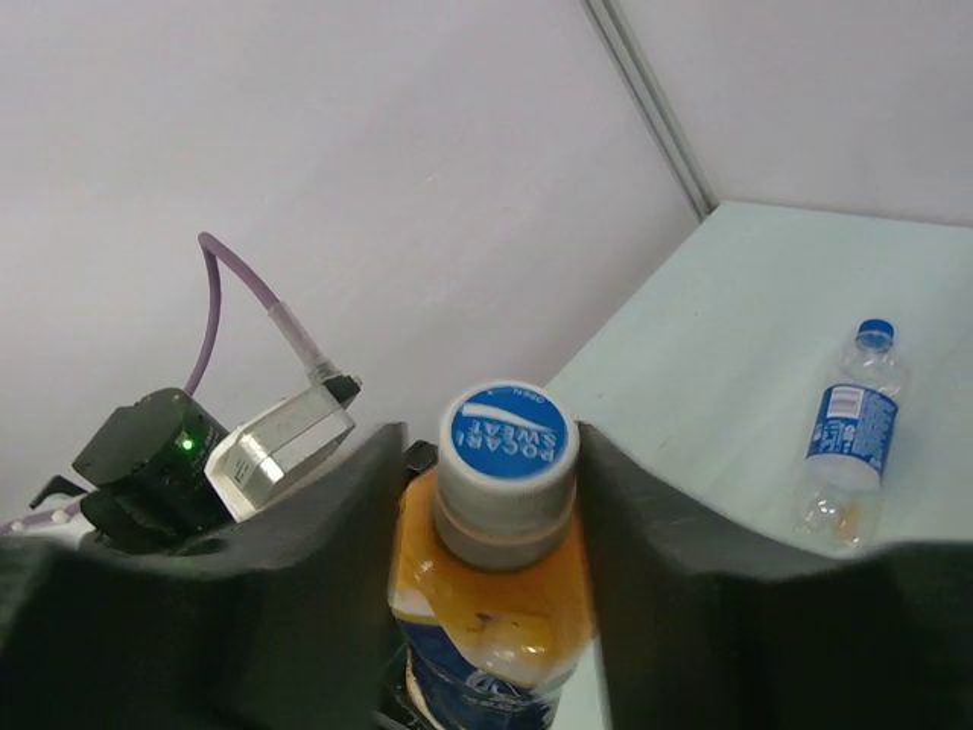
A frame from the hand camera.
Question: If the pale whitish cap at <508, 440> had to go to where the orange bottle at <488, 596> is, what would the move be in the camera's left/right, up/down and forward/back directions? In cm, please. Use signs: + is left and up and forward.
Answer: 0.4, -3.7, 1.2

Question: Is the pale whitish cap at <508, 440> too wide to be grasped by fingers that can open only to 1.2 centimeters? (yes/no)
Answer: yes

